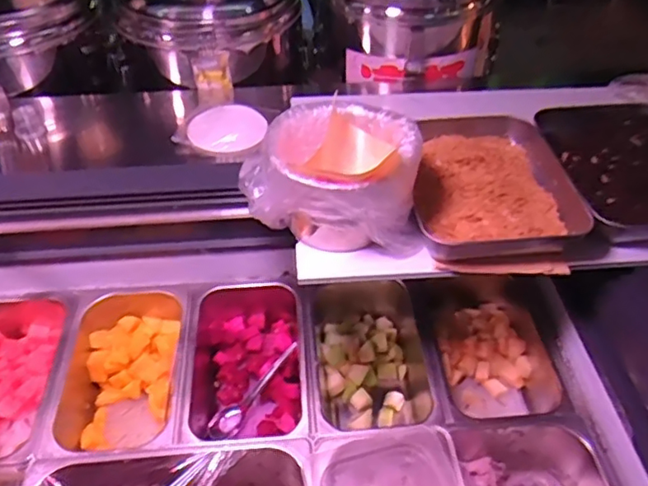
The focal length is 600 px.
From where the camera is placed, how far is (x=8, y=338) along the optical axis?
88.5 centimetres

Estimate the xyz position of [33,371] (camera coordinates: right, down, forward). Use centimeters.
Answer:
(-41.9, 18.5, 85.9)

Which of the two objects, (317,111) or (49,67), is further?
(49,67)

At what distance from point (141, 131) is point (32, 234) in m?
0.347

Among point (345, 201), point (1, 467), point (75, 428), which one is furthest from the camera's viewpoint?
point (75, 428)

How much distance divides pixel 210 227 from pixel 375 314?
0.948ft

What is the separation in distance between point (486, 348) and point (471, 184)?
0.251 meters

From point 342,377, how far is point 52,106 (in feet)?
2.385

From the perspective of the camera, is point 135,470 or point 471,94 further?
point 471,94

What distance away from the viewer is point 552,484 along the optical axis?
764 millimetres

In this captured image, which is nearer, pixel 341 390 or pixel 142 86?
pixel 341 390

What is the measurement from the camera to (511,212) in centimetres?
71.1

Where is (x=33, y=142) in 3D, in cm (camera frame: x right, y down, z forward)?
(-44.3, -15.4, 90.9)

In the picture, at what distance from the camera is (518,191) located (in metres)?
0.764

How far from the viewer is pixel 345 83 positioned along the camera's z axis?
1054 millimetres

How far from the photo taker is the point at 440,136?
0.821 meters

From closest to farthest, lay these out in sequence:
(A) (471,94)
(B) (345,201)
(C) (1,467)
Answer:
(B) (345,201) → (C) (1,467) → (A) (471,94)

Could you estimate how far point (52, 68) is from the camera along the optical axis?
1031 millimetres

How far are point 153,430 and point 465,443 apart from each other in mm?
418

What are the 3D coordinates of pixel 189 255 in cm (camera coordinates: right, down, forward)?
(-20.7, 2.0, 91.6)

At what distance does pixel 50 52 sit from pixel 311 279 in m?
0.672

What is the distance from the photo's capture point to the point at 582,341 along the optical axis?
75.1cm

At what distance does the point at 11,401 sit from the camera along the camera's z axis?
829 millimetres
